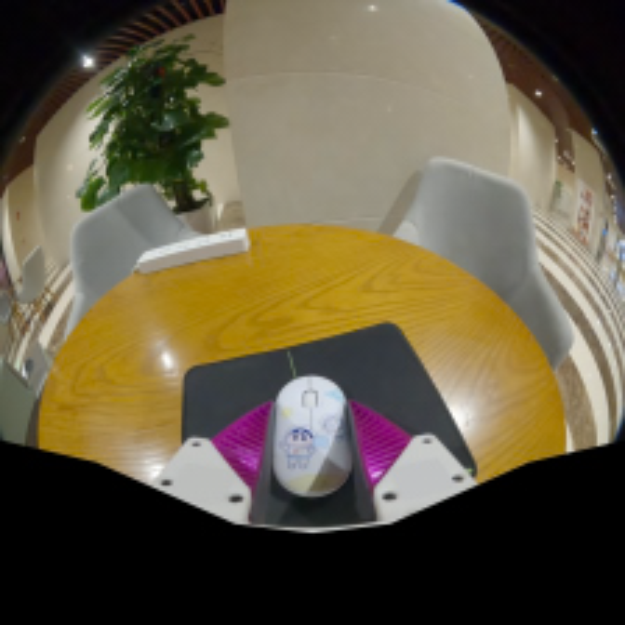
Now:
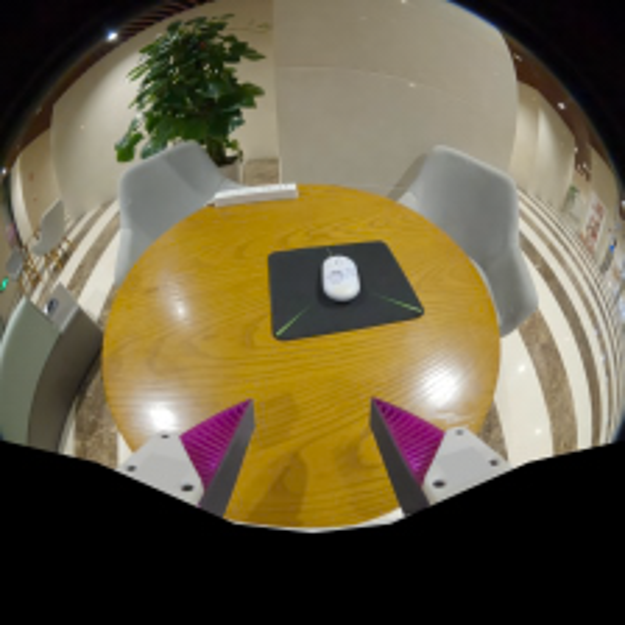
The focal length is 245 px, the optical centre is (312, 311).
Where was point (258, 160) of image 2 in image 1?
[236, 202]
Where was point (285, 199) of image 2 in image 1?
[229, 256]
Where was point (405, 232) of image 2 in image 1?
[427, 295]
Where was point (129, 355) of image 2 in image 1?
out of view
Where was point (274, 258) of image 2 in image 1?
[194, 380]
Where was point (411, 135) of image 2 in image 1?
[400, 148]
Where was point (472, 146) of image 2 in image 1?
[470, 155]
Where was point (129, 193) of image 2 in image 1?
[81, 251]
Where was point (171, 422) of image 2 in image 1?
out of view
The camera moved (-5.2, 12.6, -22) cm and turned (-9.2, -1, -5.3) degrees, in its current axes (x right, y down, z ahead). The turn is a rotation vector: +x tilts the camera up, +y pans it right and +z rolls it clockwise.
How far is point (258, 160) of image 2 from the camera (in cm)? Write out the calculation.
Match in image 1: (236, 202)
Lens distortion: too large to triangulate
Depth by eye ≈ 303.7 cm
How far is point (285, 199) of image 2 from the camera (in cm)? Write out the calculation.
Match in image 1: (229, 256)
Lens distortion: too large to triangulate
Depth by eye ≈ 60.9 cm
